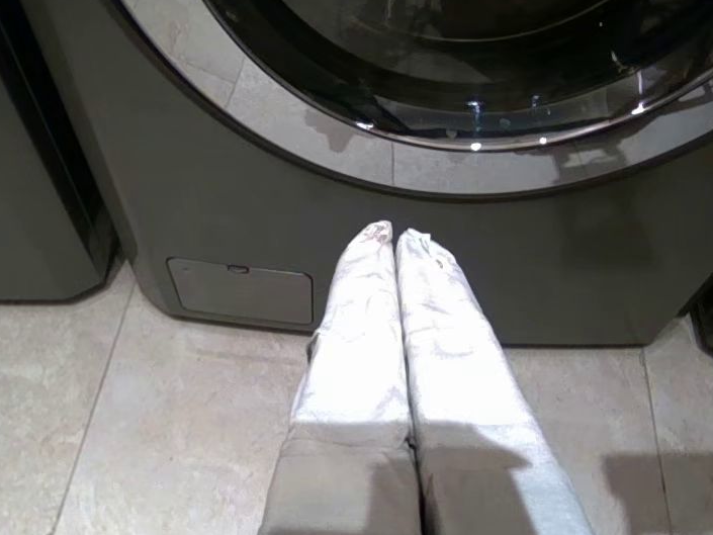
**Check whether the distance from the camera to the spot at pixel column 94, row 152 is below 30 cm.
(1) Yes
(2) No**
(2)

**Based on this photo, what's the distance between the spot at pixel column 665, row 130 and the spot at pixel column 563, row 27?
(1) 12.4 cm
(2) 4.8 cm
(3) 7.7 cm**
(1)

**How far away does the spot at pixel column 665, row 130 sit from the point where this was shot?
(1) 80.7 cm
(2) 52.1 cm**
(2)

